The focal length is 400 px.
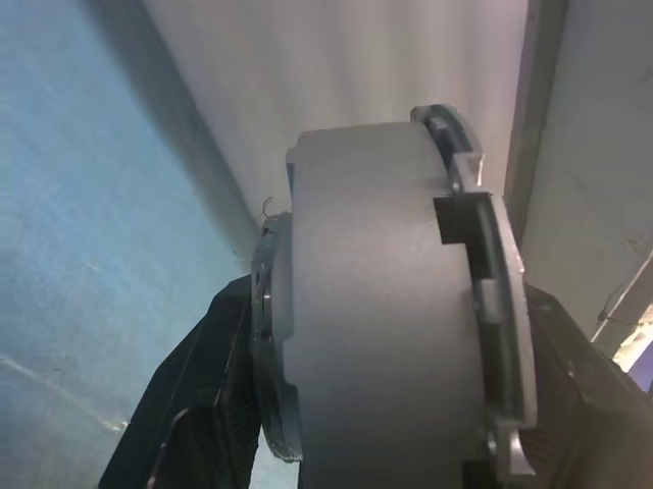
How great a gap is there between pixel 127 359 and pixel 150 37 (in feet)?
1.23

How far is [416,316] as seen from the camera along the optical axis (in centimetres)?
6.3

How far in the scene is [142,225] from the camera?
0.950ft

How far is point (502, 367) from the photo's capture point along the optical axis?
0.06 m

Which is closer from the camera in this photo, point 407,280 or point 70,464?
point 407,280

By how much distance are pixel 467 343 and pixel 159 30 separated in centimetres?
49.3

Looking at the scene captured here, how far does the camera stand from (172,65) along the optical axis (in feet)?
1.52

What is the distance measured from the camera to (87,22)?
298mm

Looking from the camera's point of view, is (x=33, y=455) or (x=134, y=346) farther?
(x=134, y=346)

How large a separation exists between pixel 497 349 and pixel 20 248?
18.6cm

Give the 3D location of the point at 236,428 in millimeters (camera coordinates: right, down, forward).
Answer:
(-15, 30, 66)

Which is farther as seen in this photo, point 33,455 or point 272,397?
point 33,455

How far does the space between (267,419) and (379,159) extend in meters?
0.05

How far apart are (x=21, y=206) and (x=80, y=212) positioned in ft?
0.14

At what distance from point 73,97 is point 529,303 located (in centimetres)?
28.4

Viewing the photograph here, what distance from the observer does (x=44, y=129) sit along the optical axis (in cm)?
21.2

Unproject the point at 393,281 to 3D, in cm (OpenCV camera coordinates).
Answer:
(1.1, 0.6, 6.4)

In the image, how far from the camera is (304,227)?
0.07m

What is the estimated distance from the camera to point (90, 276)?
0.680 feet

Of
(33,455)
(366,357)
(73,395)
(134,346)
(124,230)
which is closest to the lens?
(366,357)

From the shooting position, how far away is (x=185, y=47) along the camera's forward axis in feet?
1.49

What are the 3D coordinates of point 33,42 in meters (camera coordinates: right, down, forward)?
(-0.166, -0.116, 0.225)

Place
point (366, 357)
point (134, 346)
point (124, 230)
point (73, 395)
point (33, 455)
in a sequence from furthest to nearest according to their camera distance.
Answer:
point (124, 230) > point (134, 346) > point (73, 395) > point (33, 455) > point (366, 357)
